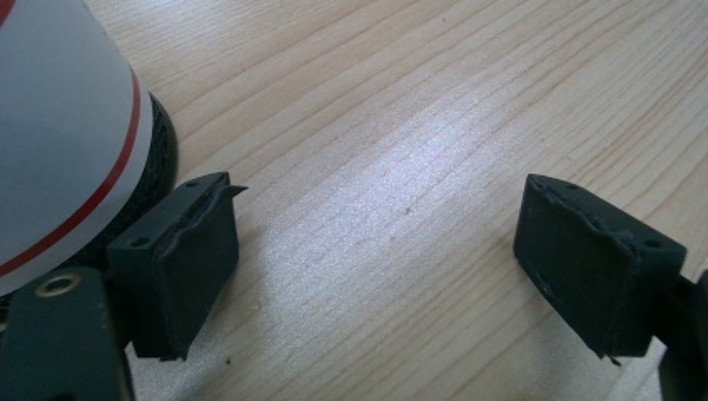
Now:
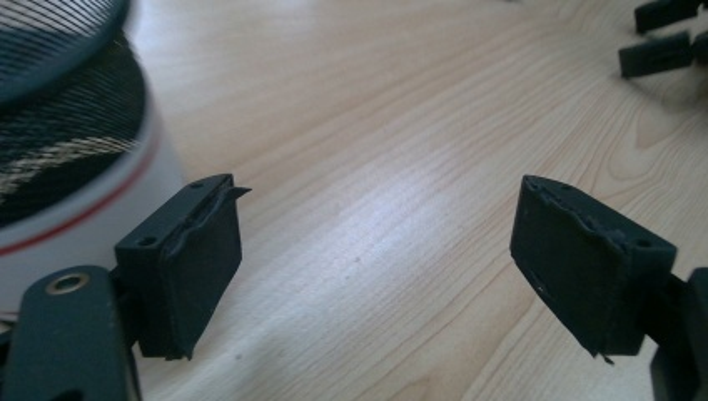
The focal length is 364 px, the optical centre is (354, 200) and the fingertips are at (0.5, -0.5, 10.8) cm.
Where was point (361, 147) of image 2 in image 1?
[410, 45]
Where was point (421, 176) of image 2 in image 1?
[502, 83]
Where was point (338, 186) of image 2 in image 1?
[376, 102]
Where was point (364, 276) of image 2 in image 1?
[419, 236]
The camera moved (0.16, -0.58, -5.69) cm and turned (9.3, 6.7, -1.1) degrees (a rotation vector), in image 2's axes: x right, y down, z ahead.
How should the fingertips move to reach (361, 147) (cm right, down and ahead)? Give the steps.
Match in image 1: (410, 45)
Lens distortion: small
With the camera's turn undone = (410, 45) rotated by (-9.3, -6.7, 1.1) degrees = (367, 113)
Parallax in y = 113 - 147 = -34 px
Pixels from centre = 113 - 200 = -87 px
Depth = (focal length * move down - pixels from centre * move ahead) / parallax = (364 * (-0.58) - (-87) * (-5.69)) / (-34) = (-211.12 - 495.03) / (-34) = -706.15 / (-34) = 20.8 cm
Right of the camera = (x - centre x) * depth / focal length = (361 - 354) * 20.8 / 364 = 0.4 cm
Down from the camera = (y - centre y) * depth / focal length = (147 - 200) * 20.8 / 364 = -3.0 cm
From the fingertips = (right, down, depth) - fingertips = (0.4, -3.0, 20.8) - (0.5, -0.5, 10.8) = (-0.1, -2.5, 10.0) cm
Would closing now pinch that exact spot? no
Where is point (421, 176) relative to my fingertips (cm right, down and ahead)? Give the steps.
Match in image 1: (502, 83)
Lens distortion: small
With the camera's turn undone = (502, 83) rotated by (-9.3, -6.7, 1.1) degrees = (452, 151)
Parallax in x = 452 - 421 = 31 px
Pixels from centre = 452 - 354 = 98 px
Depth = (focal length * move right - pixels from centre * move ahead) / parallax = (364 * 0.16 - 98 * (-5.69)) / 31 = (58.24 - (-557.62)) / 31 = 615.86 / 31 = 19.9 cm
Right of the camera = (x - centre x) * depth / focal length = (421 - 354) * 19.9 / 364 = 3.7 cm
Down from the camera = (y - centre y) * depth / focal length = (176 - 200) * 19.9 / 364 = -1.3 cm
From the fingertips = (right, down, depth) - fingertips = (3.7, -1.3, 19.9) - (0.5, -0.5, 10.8) = (3.2, -0.8, 9.1) cm
Would closing now pinch that exact spot? no
